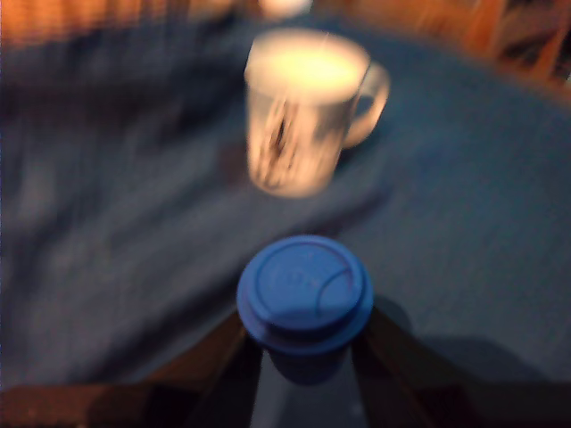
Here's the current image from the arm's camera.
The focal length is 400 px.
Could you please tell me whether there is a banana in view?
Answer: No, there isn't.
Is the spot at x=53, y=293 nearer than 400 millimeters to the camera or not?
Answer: Yes.
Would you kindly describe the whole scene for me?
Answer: A dark gripper at the bottom of the view is at a small object with a round blue top. Beyond it, a blurry white mug with dark markings stands on a dark blue cloth. The background is out of focus, with warm orange-brown tones along the top.
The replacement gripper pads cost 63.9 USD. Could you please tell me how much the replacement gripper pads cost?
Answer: 63.9 USD
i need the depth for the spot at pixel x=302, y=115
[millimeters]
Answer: That's 265 millimeters.
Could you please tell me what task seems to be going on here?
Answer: Gripping a small blue-topped object
